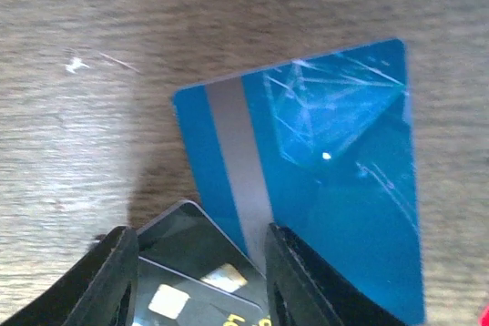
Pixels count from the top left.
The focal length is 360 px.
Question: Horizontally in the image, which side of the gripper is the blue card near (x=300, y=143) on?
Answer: right

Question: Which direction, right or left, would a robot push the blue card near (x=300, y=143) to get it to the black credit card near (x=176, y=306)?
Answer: left

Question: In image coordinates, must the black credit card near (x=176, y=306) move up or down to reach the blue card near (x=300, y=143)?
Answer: up

